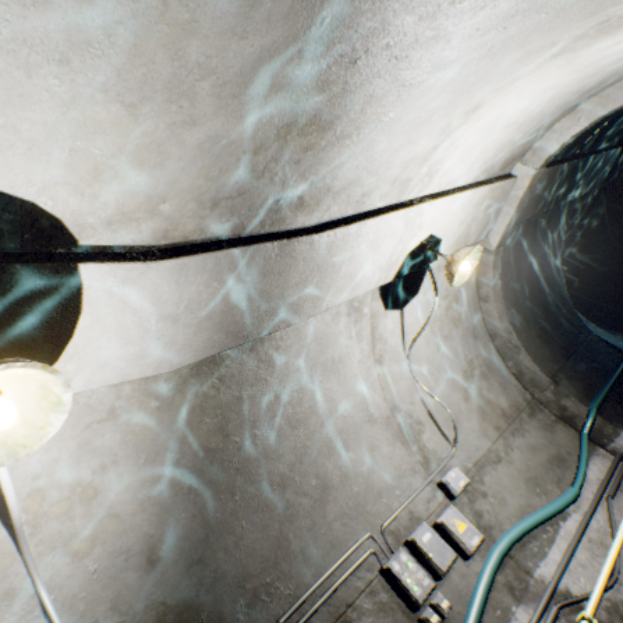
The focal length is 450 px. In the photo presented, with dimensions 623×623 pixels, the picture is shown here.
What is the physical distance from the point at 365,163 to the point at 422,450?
3.26m

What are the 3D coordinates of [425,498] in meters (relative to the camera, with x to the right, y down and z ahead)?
(1.14, 1.91, 4.67)

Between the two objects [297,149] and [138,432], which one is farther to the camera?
[138,432]

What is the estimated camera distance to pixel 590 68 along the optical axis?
12.7 feet

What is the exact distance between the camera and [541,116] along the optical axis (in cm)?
476

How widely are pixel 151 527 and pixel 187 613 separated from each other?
0.63 m

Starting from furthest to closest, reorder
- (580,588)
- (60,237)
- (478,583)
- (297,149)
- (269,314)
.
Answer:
(580,588), (478,583), (269,314), (297,149), (60,237)

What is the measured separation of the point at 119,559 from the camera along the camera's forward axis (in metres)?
2.66

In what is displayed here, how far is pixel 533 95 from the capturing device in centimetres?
389

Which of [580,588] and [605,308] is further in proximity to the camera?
[605,308]

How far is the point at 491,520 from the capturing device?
4.78 m

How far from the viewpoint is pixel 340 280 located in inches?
151

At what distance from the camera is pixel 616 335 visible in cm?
970

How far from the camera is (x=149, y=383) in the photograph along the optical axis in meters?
2.81

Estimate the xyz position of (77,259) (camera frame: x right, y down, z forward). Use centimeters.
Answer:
(-107, -23, 193)

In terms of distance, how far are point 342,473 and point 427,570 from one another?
1.11 meters

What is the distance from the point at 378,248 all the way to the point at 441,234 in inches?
48.5

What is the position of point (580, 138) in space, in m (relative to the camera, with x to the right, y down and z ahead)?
(3.84, -2.50, 7.06)

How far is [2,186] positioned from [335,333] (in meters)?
3.20

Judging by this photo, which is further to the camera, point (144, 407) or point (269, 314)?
point (269, 314)

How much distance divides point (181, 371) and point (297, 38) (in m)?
2.14

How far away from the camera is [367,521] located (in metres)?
4.18

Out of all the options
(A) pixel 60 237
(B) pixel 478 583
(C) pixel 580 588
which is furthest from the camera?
(C) pixel 580 588
